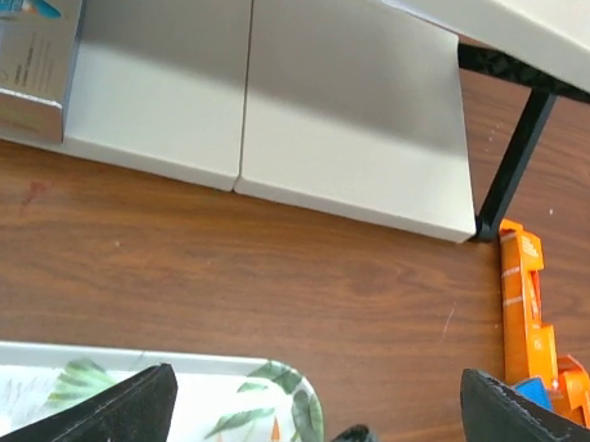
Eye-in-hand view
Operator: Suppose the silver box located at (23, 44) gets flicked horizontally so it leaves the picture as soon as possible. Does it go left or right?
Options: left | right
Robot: left
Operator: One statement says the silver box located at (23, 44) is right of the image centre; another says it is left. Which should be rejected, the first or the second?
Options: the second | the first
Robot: the first
